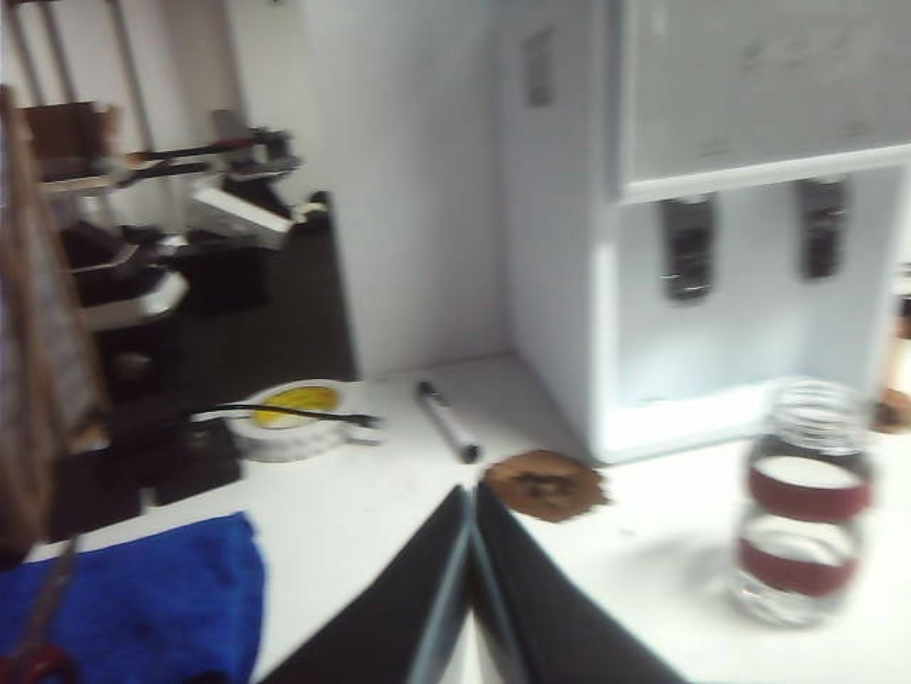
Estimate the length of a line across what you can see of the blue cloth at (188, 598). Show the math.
True size ≈ 14.1 cm
Edges: (64, 598), (262, 598)
Size in pixels = 262 - 64 = 198 px
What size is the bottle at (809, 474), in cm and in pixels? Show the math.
True size ≈ 14.3 cm
Edges: (787, 624), (823, 383)
Size in pixels = sqrt((823 - 787)^2 + (624 - 383)^2) = 244 px
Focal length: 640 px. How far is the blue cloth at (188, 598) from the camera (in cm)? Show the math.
Distance = focal length * true size / size in pixels = 640 * 14.1 / 198 = 45.6 cm
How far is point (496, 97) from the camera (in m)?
0.688
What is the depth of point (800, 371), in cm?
59.3
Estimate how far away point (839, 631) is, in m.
0.371
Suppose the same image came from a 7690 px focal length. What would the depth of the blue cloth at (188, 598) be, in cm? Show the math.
Distance = focal length * true size / size in pixels = 7690 * 14.1 / 198 = 547.6 cm
